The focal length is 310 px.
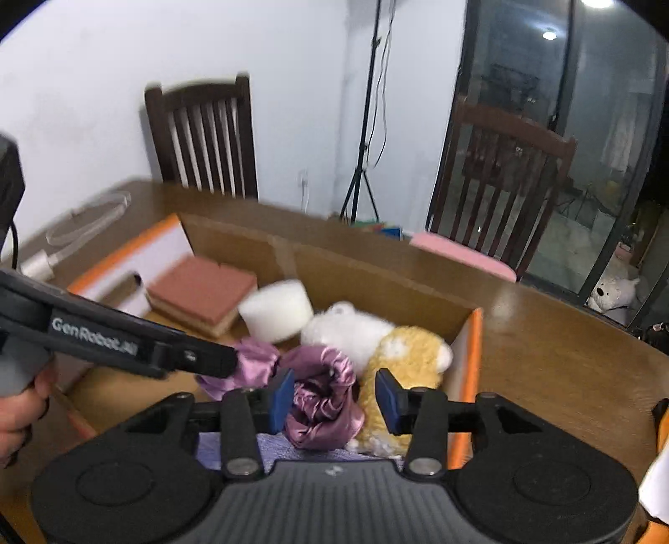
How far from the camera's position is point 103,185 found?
0.56 meters

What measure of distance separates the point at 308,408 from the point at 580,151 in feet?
6.18

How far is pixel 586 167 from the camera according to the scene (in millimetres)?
1178

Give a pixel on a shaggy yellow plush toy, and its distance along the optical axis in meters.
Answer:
(406, 364), 0.207 meters

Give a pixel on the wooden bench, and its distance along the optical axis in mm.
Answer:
(544,335), 320 mm

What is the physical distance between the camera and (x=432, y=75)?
3.952ft

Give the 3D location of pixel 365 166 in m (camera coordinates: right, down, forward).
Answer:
(0.163, -0.762, 1.622)

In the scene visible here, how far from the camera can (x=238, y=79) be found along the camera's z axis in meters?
0.76

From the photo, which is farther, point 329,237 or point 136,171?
point 136,171

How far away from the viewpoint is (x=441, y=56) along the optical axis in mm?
1120

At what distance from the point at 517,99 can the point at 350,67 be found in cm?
91.6

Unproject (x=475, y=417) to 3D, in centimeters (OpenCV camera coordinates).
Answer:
(4.2, 3.4, 8.2)

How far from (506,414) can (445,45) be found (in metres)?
1.71

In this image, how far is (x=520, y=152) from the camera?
0.78 meters

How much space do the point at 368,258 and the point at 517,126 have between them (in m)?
0.73

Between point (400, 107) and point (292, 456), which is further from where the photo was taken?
point (400, 107)

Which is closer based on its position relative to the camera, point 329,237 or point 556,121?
point 329,237

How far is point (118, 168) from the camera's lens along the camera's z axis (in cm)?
57.9

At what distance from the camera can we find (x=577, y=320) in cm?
34.7
